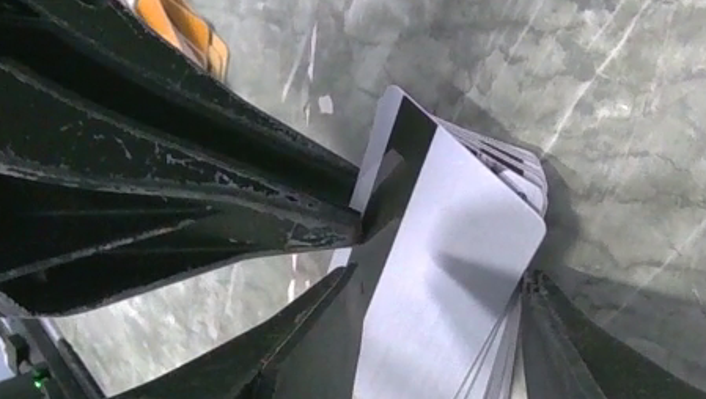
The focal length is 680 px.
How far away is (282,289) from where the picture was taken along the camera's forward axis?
0.242 m

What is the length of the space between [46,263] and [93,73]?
4.3 cm

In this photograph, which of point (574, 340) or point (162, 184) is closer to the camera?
point (574, 340)

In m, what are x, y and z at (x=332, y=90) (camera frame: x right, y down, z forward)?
(-0.005, -0.031, 0.197)

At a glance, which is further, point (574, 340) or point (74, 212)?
point (74, 212)

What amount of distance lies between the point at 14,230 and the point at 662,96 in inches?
5.26

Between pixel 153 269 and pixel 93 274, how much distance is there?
0.013 metres

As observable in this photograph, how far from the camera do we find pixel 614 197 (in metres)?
0.128

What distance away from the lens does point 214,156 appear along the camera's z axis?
6.02 inches

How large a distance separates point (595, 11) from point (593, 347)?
66 mm

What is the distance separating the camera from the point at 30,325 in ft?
1.758

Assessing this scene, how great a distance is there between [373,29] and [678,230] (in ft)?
0.310

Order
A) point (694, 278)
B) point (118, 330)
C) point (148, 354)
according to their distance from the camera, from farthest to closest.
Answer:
point (118, 330)
point (148, 354)
point (694, 278)

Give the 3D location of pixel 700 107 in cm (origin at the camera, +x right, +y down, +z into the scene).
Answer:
(6.0, -1.6, 11.1)

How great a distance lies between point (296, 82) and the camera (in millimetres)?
211

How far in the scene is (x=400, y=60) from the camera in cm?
17.1

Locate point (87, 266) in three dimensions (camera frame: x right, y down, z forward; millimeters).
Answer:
(-62, 16, 174)

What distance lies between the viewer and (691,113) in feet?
0.368

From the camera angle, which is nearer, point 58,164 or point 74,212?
point 58,164

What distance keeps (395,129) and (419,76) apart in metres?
0.014

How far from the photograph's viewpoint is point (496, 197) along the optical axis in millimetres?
144

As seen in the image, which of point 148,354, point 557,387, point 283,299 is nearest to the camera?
point 557,387

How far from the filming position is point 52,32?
134 millimetres
